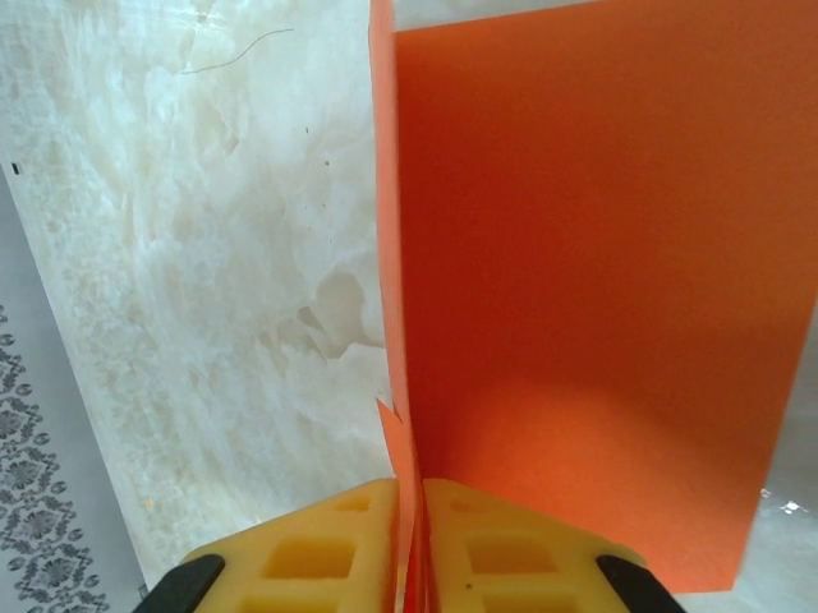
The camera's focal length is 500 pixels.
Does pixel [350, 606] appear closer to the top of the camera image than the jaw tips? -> No.
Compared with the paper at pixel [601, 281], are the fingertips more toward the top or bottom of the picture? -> Bottom.
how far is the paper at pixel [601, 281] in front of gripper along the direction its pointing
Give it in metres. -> 0.019 metres.
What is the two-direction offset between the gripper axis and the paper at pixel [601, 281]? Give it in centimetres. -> Right 3.6 centimetres / up 3.6 centimetres.
